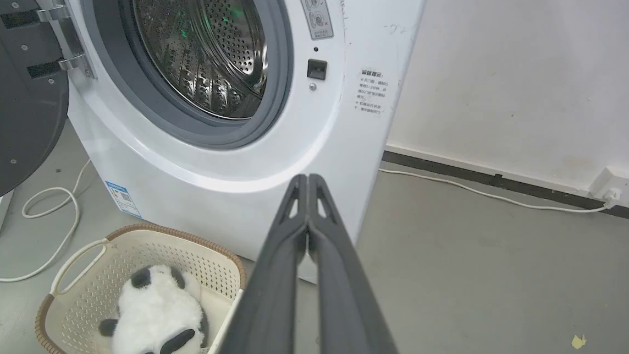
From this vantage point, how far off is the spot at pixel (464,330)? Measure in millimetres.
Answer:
Its depth is about 573mm.
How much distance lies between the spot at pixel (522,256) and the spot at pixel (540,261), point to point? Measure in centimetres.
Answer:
Around 4cm, point to point.
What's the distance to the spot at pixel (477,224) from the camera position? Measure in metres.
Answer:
0.78m from the camera.
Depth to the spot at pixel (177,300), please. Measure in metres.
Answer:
Approximately 0.46m.
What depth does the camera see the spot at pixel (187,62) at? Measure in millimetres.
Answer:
499mm from the camera.
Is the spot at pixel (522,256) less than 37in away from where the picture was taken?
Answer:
yes
